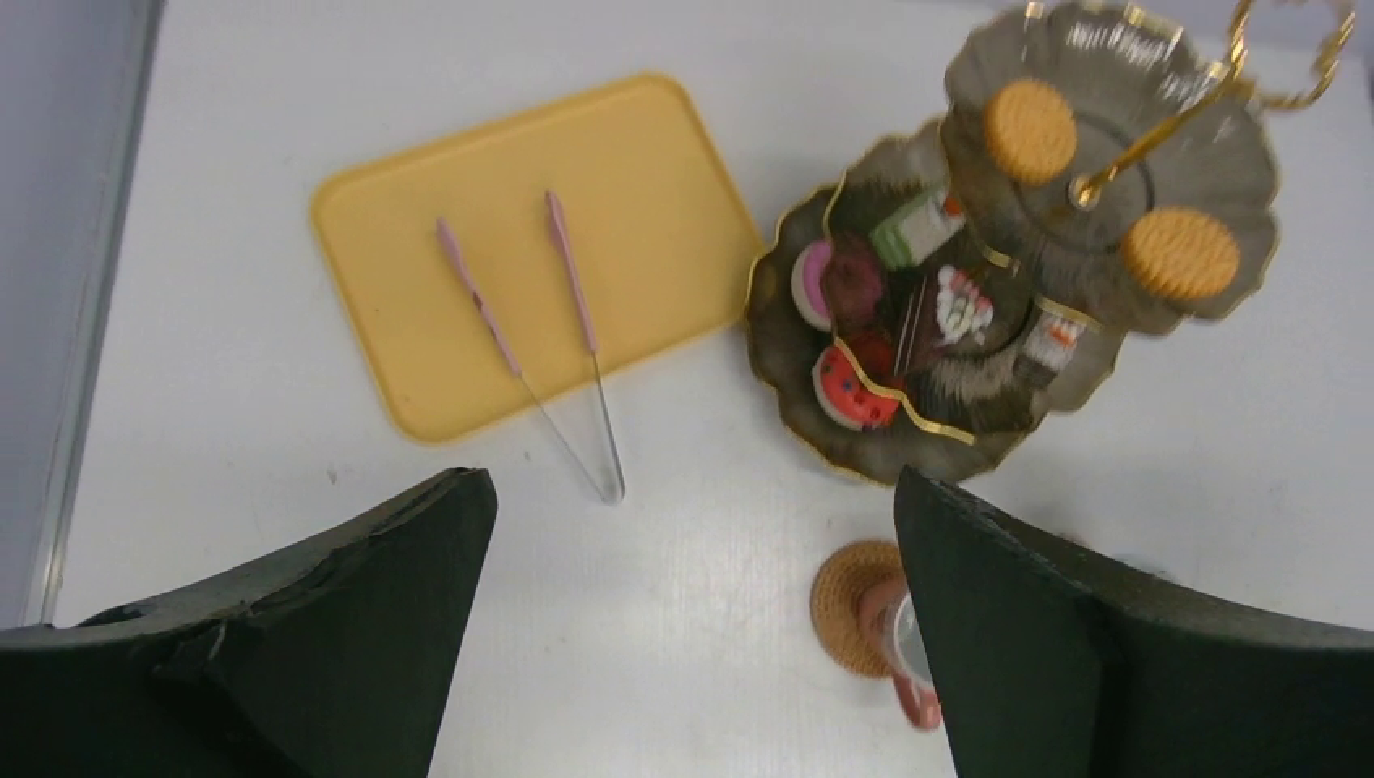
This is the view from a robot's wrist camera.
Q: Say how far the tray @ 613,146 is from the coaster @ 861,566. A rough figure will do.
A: approximately 38 centimetres
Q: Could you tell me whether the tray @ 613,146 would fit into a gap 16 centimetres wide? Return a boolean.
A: false
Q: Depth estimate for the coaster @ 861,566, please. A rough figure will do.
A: approximately 52 centimetres
